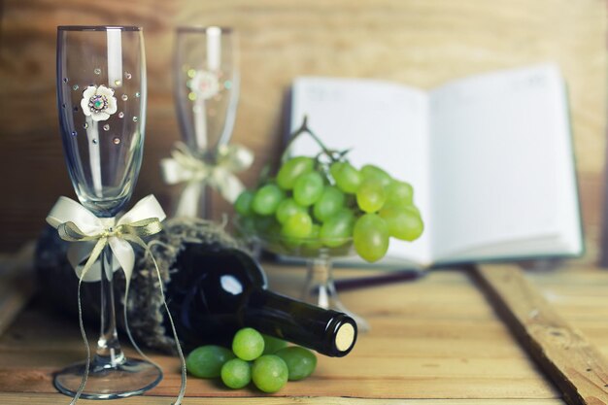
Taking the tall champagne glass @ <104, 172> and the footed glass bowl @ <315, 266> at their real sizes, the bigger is the tall champagne glass.
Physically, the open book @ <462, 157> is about 0.274 m in length.
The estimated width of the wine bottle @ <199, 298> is 0.073 m.
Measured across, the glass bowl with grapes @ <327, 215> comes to 0.135 m.
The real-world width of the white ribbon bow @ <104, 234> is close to 0.064 m.
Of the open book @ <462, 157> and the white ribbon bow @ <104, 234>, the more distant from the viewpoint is the open book.
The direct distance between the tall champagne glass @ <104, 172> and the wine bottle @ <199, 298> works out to 0.122 m.
